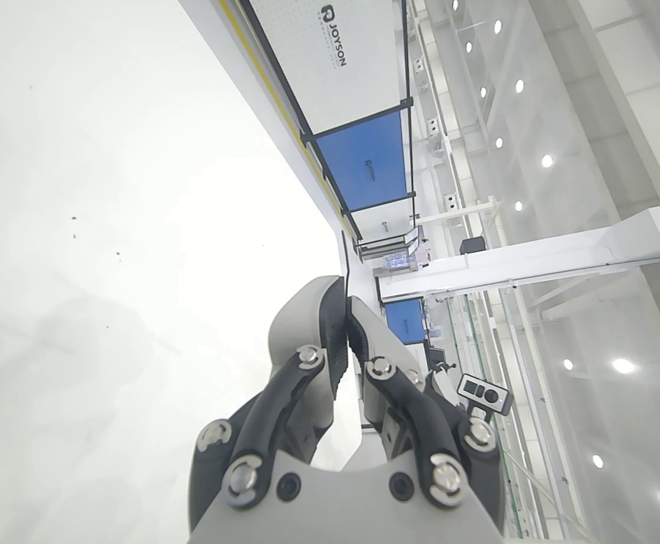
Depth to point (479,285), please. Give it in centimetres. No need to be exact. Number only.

334

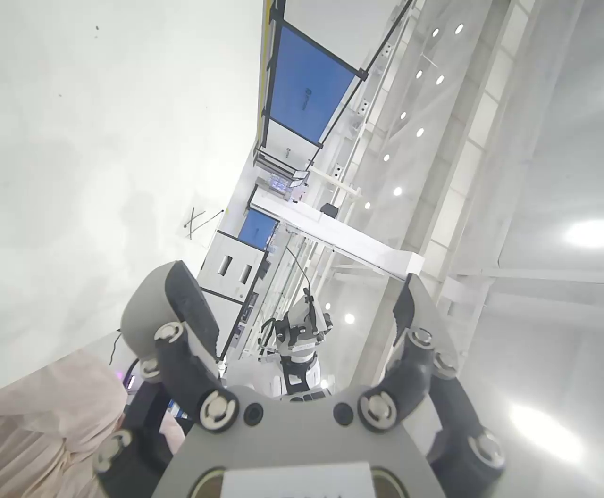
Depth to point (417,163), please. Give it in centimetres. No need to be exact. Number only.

414

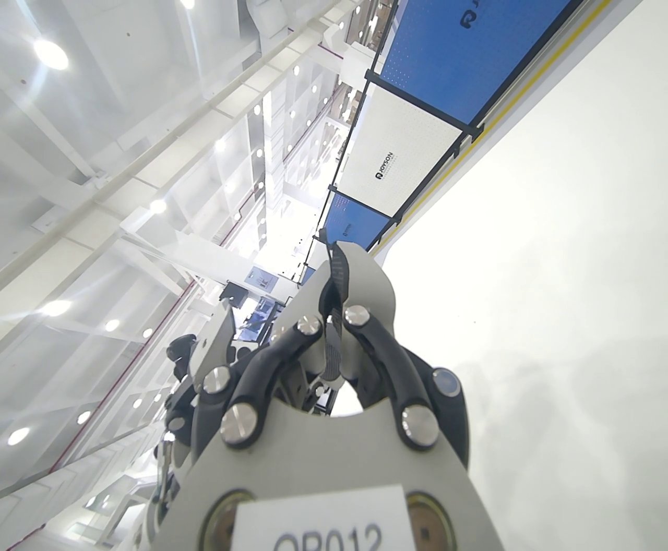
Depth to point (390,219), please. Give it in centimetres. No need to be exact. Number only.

340

